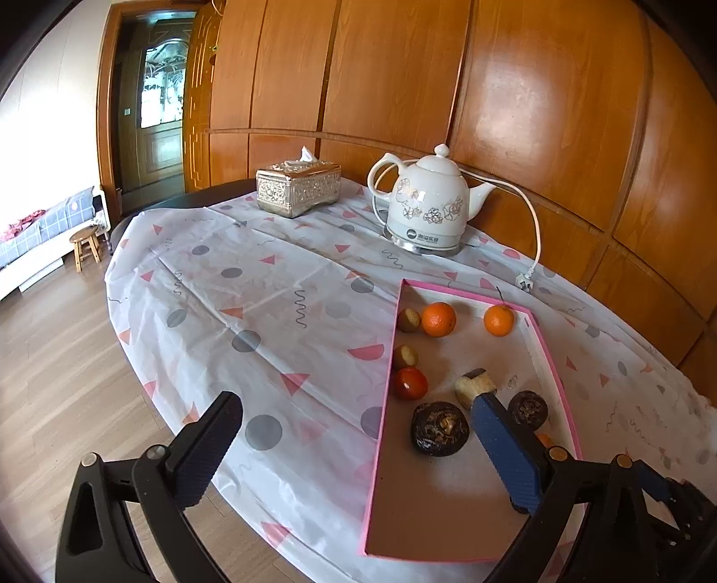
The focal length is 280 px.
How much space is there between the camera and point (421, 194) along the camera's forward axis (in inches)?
16.23

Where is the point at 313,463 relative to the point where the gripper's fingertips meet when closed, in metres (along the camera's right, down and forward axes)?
(-0.031, 0.075, 0.047)

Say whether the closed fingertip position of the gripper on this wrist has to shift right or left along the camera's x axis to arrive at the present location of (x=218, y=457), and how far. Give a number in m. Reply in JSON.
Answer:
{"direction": "left", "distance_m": 0.049}

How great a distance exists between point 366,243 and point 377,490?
1.242 feet

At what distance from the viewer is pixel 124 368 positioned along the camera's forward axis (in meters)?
0.74

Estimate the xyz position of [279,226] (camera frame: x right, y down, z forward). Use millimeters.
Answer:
(-142, -160, 486)

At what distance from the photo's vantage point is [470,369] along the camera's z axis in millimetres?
265

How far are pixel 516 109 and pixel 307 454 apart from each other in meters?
0.63

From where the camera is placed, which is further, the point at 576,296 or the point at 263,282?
the point at 576,296

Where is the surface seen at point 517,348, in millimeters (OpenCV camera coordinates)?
(200, 45, 298)

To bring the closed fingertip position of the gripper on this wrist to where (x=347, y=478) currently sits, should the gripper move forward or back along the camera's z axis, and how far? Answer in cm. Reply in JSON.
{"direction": "forward", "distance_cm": 4.1}

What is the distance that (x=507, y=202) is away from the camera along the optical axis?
0.47m

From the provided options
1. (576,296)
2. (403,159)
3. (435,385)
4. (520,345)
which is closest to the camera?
(435,385)

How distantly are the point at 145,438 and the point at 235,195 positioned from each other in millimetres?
757

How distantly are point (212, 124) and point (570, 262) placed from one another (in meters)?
1.41

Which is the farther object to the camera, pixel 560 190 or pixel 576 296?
pixel 576 296

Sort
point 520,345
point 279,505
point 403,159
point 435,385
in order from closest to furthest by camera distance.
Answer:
point 279,505, point 435,385, point 520,345, point 403,159

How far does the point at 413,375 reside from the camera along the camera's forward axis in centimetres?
22.1

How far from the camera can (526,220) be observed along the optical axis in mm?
455

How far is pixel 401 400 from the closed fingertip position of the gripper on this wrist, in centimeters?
11.2

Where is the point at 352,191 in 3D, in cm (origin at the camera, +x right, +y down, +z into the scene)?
(-0.9, -30.7, 65.4)

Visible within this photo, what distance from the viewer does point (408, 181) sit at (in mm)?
423

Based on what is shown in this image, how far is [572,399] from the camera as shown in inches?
9.62

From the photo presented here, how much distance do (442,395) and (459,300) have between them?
0.470ft

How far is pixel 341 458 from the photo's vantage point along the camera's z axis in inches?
7.21

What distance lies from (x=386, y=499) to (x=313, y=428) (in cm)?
7.8

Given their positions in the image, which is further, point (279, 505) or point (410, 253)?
point (410, 253)
